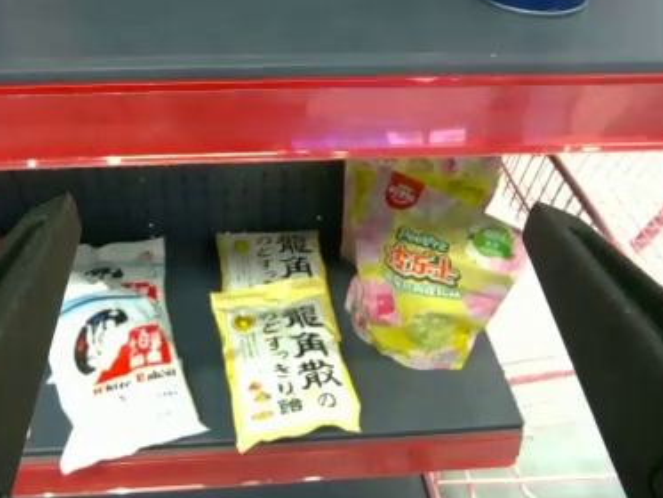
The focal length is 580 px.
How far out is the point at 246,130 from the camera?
276 millimetres

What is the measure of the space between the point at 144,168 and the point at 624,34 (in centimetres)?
47.5

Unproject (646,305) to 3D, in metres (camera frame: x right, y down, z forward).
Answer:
(0.053, 0.010, 0.106)

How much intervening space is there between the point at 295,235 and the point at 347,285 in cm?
8.6

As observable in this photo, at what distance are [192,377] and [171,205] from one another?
0.678ft

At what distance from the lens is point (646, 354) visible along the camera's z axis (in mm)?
97

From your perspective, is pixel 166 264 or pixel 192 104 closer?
pixel 192 104

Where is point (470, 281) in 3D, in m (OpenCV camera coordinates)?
(0.123, 0.030, 0.553)

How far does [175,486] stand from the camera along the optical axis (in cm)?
53.8

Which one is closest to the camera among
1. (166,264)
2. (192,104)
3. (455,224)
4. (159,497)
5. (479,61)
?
(192,104)

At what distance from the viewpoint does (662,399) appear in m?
0.093

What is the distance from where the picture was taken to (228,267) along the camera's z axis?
0.671 m

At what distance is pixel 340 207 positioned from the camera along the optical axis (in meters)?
0.720

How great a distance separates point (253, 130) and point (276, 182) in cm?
39.9

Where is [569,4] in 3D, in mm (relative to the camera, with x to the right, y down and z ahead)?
(130, -135, 340)

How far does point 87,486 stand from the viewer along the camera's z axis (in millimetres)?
514

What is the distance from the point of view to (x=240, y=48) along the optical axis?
284 mm

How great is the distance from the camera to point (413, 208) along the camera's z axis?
0.572 metres

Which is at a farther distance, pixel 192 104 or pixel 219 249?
pixel 219 249

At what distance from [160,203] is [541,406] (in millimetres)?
773

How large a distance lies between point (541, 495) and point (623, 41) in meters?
0.809

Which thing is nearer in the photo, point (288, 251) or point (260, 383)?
point (260, 383)

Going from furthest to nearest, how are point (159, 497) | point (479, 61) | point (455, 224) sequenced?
point (159, 497)
point (455, 224)
point (479, 61)
